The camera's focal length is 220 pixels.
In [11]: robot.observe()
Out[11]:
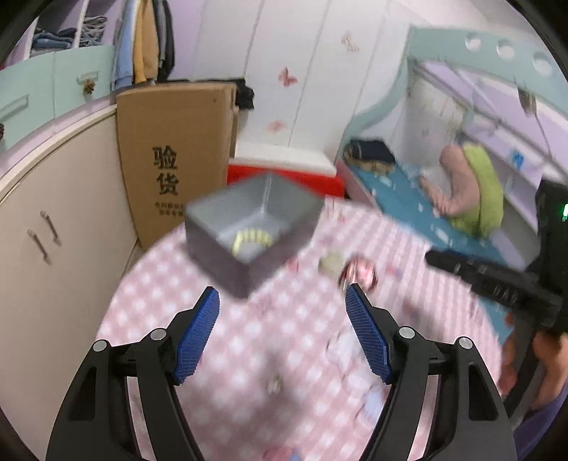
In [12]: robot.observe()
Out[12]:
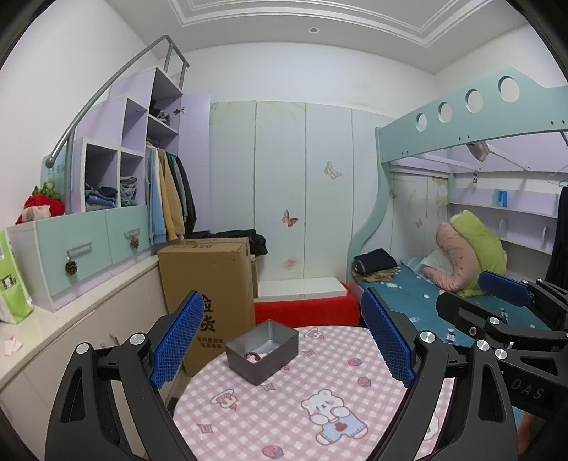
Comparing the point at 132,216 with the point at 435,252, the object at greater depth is the point at 435,252.
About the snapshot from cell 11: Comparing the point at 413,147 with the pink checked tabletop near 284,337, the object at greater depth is the point at 413,147.
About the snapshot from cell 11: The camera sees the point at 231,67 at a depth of 104.8 cm.
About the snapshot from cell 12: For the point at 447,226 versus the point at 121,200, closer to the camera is the point at 121,200.
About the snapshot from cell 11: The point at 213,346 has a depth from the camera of 17.9 cm.
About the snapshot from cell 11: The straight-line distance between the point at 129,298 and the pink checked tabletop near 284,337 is 17.0 cm.
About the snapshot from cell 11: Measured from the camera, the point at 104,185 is 63.0 cm away.
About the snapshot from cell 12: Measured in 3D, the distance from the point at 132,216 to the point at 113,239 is 18.6 cm.
